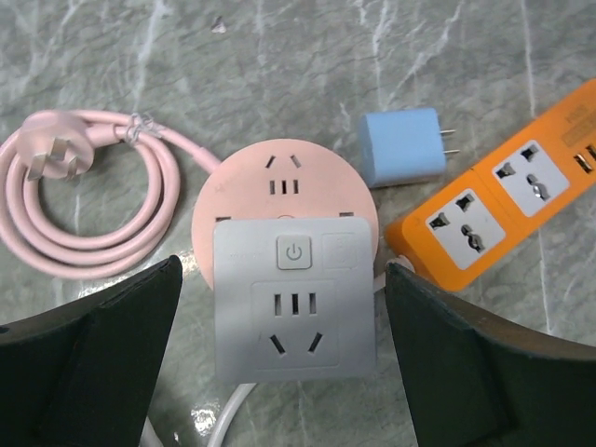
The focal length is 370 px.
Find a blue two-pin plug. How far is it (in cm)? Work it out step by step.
Location: (402, 158)
Edges: (362, 152), (442, 143)
Span in the image = √((442 - 362)² + (152 - 143)²) = 81 px
Real span ≈ 4.6 cm
Depth = focal length × real span / span in the image = 370 × 4.6 / 81 = 21.0 cm
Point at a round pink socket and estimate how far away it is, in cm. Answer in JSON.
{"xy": [280, 182], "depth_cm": 19.7}
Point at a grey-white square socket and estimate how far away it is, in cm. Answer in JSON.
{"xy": [296, 308], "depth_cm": 13.1}
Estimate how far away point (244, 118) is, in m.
0.232
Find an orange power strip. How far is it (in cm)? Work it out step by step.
Location: (507, 214)
Edges: (487, 155), (538, 226)
Span in the image = √((538 - 487)² + (226 - 155)²) = 87 px
Real span ≈ 4.8 cm
Depth = focal length × real span / span in the image = 370 × 4.8 / 87 = 20.4 cm
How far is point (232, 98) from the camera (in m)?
0.233
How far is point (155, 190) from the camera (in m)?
0.213
